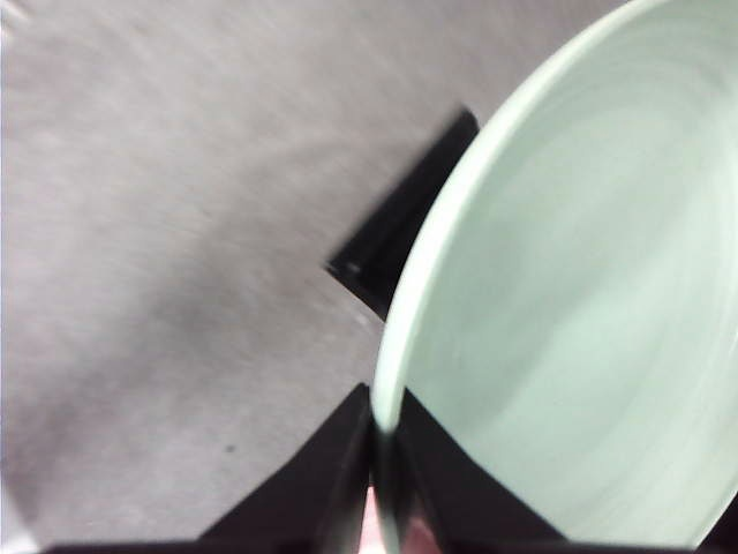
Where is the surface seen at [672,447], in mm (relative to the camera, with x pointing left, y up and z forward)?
(-110, -64, 195)

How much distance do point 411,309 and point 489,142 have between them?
0.112 feet

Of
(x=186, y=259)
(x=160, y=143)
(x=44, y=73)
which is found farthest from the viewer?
(x=44, y=73)

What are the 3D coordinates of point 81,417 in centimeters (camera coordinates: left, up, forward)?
(21.9, -10.5, 38.6)

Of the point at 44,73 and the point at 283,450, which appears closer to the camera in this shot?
the point at 283,450

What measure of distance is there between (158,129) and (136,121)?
0.087 feet

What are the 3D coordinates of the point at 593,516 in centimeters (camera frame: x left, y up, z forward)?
(-7.6, -8.5, 18.5)

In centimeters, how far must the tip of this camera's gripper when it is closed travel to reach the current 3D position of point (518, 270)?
4.9

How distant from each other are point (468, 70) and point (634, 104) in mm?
266

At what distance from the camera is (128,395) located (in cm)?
38.1

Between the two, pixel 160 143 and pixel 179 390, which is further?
pixel 160 143

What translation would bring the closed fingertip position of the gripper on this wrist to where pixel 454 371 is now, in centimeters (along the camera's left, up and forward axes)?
(-1.9, 0.5, 1.2)

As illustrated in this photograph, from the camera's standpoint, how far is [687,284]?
17.7cm

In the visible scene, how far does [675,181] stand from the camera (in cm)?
15.5

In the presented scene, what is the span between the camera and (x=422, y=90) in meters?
0.38

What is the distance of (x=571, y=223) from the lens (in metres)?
0.14

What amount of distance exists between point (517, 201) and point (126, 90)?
0.45 m

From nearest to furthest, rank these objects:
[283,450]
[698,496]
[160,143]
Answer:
[698,496] < [283,450] < [160,143]

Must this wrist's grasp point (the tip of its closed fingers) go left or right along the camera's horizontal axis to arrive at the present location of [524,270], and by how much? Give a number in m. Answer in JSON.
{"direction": "right", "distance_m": 0.038}

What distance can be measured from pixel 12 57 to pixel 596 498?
0.64m

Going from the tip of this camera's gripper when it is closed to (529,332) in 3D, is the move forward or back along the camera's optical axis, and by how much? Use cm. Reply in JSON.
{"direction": "forward", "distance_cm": 2.4}

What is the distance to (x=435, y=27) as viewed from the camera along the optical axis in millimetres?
394

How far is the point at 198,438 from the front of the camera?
35.6 centimetres

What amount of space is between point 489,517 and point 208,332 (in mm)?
337

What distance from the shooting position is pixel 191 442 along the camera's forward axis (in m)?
0.36

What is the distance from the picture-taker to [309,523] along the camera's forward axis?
0.07 m

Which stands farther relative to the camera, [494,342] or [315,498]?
[494,342]
